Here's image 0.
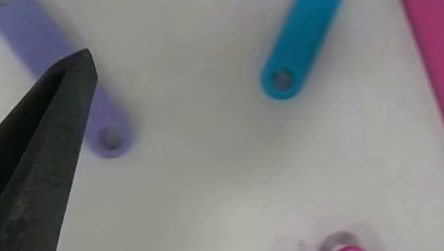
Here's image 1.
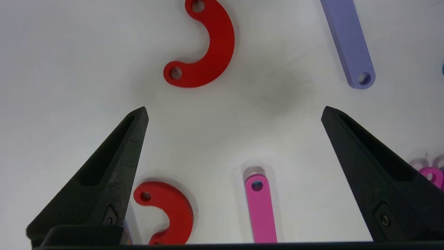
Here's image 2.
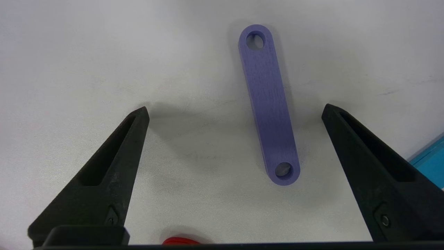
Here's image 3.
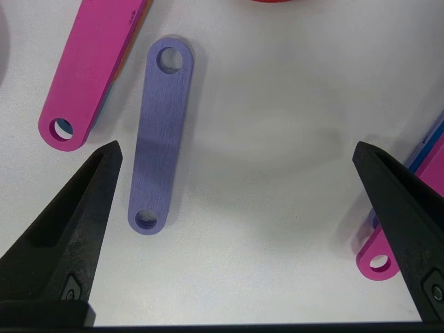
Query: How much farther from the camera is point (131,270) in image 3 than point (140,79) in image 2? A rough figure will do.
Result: 3 cm
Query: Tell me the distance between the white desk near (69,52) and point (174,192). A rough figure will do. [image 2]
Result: 10 cm
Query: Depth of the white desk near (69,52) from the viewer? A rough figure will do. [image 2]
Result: 13 cm
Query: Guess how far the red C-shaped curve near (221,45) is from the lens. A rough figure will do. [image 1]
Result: 16 cm
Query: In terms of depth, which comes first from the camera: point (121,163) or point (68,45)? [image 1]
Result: point (121,163)
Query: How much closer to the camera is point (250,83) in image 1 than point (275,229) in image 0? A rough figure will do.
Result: 4 cm
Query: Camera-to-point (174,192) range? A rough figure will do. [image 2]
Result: 13 cm
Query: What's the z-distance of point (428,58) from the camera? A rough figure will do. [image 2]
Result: 12 cm
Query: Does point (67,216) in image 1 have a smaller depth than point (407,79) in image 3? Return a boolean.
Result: true
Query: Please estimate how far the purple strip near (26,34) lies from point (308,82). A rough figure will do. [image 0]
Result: 12 cm
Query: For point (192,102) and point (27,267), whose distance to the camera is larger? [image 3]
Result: point (192,102)
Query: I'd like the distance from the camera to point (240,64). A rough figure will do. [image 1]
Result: 17 cm
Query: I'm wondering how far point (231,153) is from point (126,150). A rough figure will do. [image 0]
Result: 4 cm
